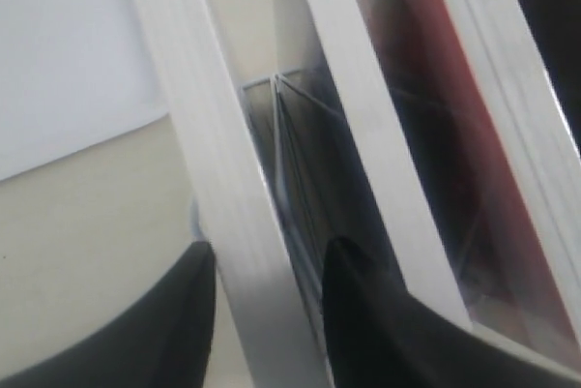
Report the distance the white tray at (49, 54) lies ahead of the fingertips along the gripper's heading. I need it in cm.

26cm.

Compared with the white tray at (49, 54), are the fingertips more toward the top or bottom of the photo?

Bottom.

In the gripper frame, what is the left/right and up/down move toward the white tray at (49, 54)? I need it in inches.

Left by 6in, then up by 1in.

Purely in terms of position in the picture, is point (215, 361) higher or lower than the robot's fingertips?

Lower.

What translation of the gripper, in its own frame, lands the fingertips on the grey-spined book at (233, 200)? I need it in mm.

Left by 11mm, then up by 23mm, then forward by 6mm.

